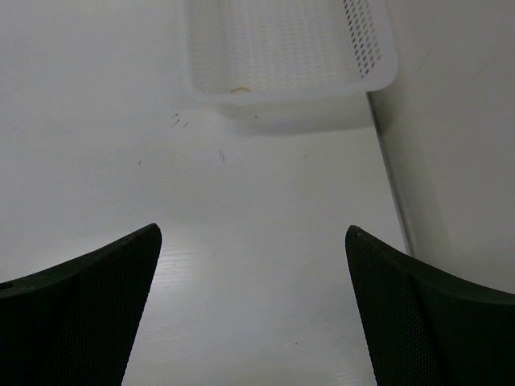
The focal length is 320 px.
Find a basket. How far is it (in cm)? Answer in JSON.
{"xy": [253, 51], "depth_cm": 49.5}
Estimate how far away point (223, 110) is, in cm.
47.4
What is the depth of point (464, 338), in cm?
6.0
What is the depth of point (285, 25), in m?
0.508
